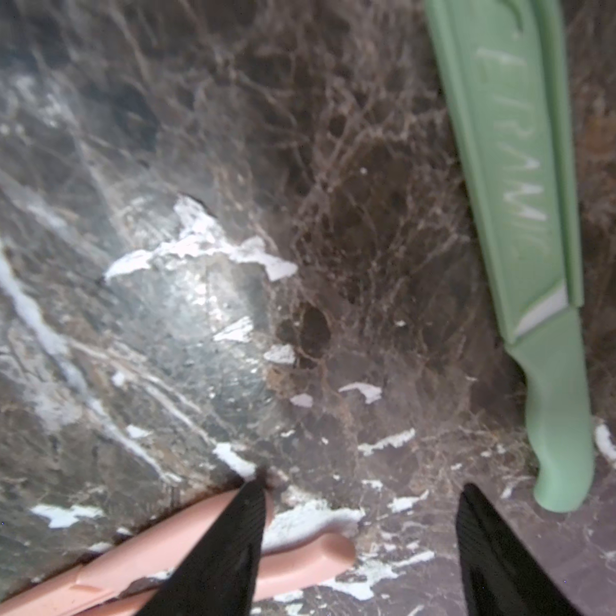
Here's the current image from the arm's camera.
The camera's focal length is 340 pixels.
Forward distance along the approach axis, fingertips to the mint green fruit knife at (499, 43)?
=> 0.012 metres
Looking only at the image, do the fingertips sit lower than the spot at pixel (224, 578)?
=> no
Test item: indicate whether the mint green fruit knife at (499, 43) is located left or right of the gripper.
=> right
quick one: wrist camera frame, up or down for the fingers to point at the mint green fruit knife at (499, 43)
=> up
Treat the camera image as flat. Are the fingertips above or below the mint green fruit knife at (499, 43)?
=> below
